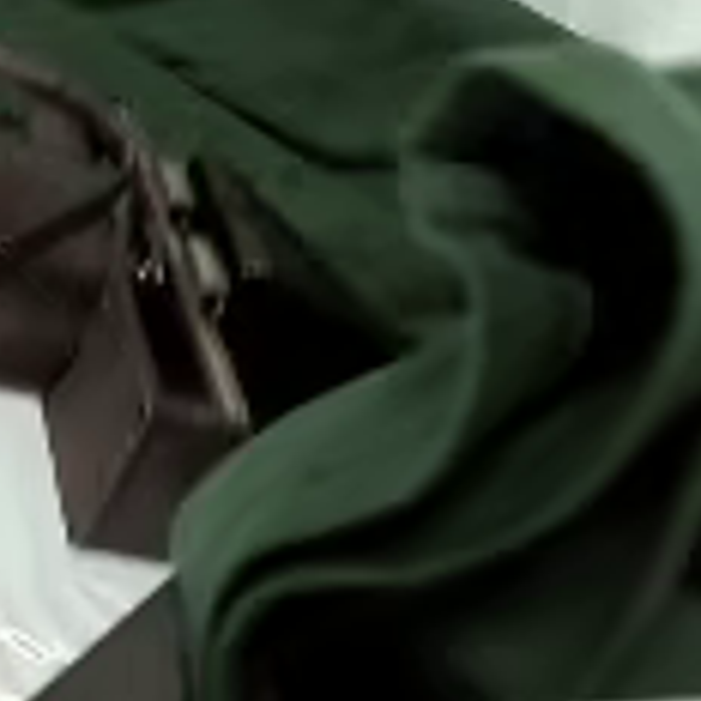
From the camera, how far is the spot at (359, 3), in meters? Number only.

0.392

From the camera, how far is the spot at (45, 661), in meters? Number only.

0.466

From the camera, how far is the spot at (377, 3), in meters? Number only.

0.390

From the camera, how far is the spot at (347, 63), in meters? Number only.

0.392

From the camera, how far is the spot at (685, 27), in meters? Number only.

0.361

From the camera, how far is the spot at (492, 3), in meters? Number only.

0.379

